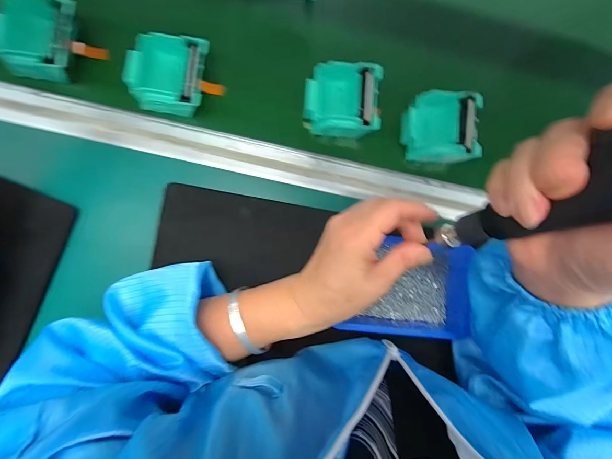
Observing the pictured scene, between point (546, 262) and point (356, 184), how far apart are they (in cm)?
21.9

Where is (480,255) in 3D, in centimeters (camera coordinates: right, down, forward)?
(15.2, 2.2, 26.7)

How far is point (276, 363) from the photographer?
0.279 m

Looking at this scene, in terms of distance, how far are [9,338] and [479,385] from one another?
49.8 centimetres

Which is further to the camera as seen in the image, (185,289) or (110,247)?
(110,247)

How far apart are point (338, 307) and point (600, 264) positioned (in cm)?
16.4

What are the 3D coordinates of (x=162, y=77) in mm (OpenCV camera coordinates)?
(-157, -167, 357)

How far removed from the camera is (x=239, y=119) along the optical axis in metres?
0.395

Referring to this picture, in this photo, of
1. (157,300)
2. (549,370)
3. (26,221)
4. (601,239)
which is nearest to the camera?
(601,239)

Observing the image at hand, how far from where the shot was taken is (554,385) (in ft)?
0.669

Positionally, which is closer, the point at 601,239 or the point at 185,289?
the point at 601,239

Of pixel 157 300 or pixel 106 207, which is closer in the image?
pixel 157 300

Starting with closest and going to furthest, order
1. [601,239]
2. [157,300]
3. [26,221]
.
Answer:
1. [601,239]
2. [157,300]
3. [26,221]

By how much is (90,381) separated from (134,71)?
1.000 ft

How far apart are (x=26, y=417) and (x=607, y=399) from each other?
0.397 meters

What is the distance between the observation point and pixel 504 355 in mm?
231

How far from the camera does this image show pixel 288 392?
0.770 feet

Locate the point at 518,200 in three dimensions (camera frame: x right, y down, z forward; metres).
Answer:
(0.118, -0.016, 0.171)

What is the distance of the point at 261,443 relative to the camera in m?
0.189

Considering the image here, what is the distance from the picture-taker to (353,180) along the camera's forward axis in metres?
0.376

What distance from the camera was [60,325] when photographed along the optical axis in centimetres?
27.7

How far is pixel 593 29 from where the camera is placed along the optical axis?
573mm

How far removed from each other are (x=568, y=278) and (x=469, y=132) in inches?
9.19
